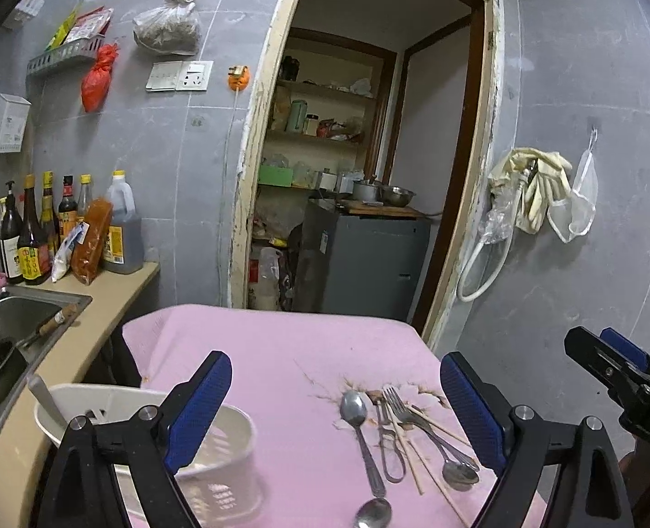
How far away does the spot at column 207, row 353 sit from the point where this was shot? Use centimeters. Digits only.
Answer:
37.4
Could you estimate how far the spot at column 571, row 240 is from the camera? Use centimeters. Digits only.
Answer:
54.6
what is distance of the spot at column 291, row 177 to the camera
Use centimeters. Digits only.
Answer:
178.8
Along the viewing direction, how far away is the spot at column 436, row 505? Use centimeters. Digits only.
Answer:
19.7
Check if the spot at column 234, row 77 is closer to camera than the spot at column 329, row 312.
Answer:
yes
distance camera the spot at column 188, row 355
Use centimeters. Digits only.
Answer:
35.8
